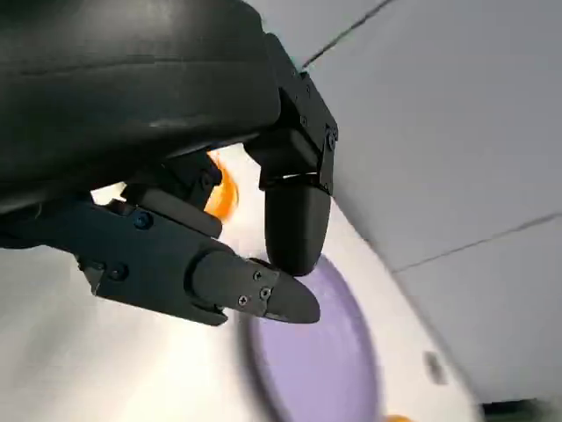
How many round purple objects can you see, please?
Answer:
Just one
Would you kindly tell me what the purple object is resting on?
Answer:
A white surface
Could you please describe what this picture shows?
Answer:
A black robotic gripper is held over a white surface with a round purple object and some orange items on it, beside a grey panelled area.
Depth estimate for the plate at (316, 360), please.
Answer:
33.1 cm
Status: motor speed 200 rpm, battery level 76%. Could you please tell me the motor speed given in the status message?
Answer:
The motor speed is 200 rpm.
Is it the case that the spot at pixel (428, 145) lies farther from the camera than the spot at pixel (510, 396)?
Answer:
nope
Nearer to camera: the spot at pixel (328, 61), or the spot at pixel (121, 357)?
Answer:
the spot at pixel (121, 357)
